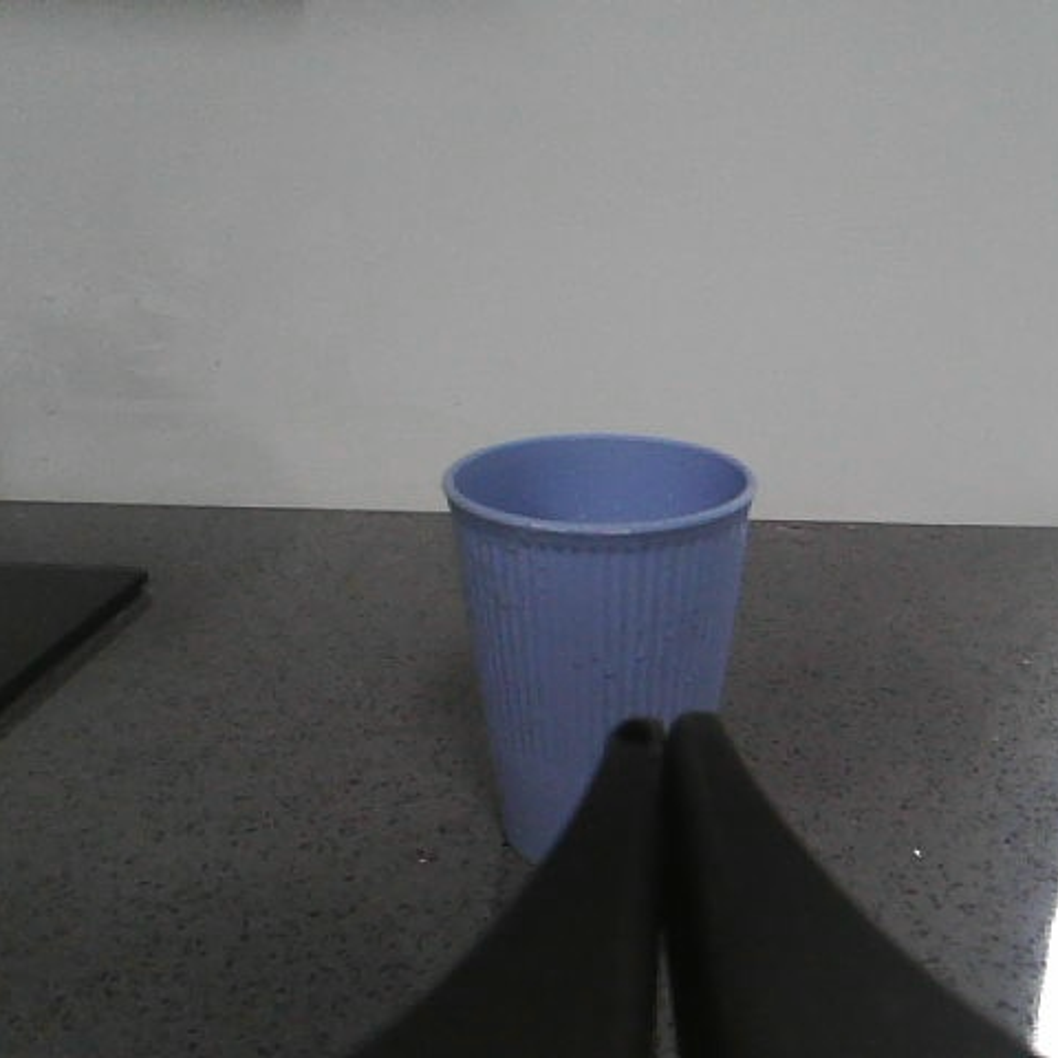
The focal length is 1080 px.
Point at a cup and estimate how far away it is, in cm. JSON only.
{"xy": [598, 627], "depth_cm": 24.6}
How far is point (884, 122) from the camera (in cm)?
50.5
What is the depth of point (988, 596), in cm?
48.4
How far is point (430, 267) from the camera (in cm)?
53.5
